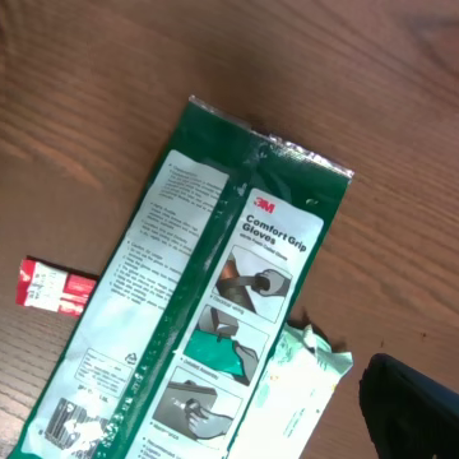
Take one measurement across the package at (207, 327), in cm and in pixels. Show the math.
Physical size ≈ 12.9 cm
Edge pixels: (104, 275), (268, 358)
Apparent size = √((268 − 104)² + (358 − 275)²) = 184 px
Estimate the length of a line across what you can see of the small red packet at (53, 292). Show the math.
Physical size ≈ 3.2 cm
Edge pixels: (49, 309), (60, 267)
Apparent size = √((60 − 49)² + (309 − 267)²) = 43 px
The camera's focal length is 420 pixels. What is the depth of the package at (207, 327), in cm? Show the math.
Distance = focal length × physical size ÷ apparent size = 420 × 12.9 ÷ 184 = 29.4 cm
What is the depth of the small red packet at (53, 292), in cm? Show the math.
Distance = focal length × physical size ÷ apparent size = 420 × 3.2 ÷ 43 = 31.3 cm
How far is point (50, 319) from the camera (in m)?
0.31
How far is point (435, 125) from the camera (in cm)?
36.7
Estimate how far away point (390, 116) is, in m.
0.36
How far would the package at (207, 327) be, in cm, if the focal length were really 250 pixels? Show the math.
Distance = focal length × physical size ÷ apparent size = 250 × 12.9 ÷ 184 = 17.5 cm
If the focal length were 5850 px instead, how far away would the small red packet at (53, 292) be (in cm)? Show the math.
Distance = focal length × physical size ÷ apparent size = 5850 × 3.2 ÷ 43 = 435.3 cm
